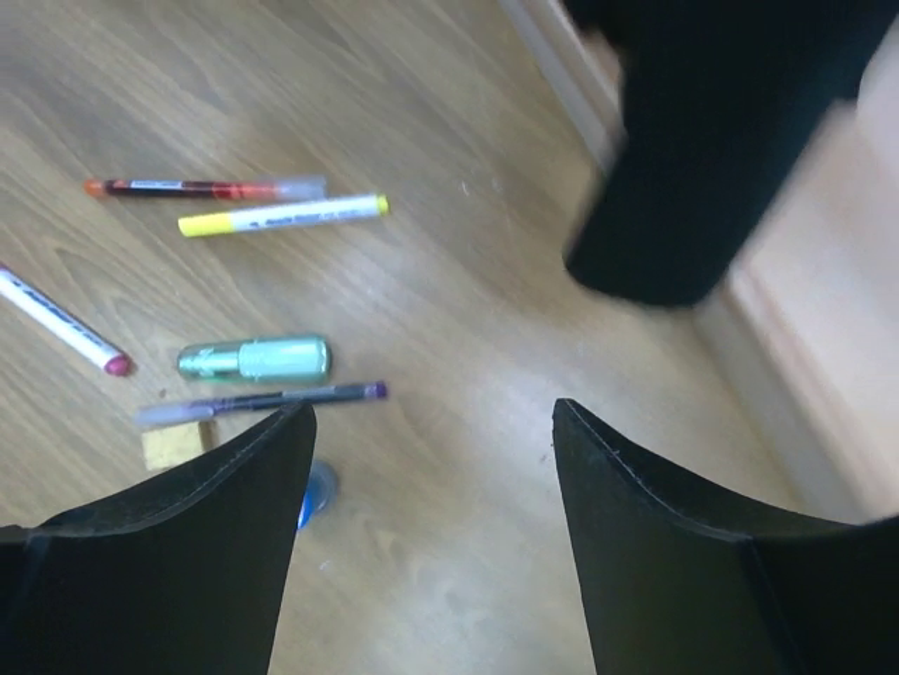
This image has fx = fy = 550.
Prompt: From the wrist camera's view, on which side of the gripper, left or right, could another object sit while sharing the pink marker at pixel 17,291's side?
Options: right | left
Response: left

Prompt: From this camera angle, which side of the pink marker at pixel 17,291 should you search to find the yellow marker at pixel 304,214: right or left?
Options: right | left
Response: right

Prompt: Does the left half of the photo contain more or less of the yellow marker at pixel 304,214 than the right half?
Options: less | more
Response: more

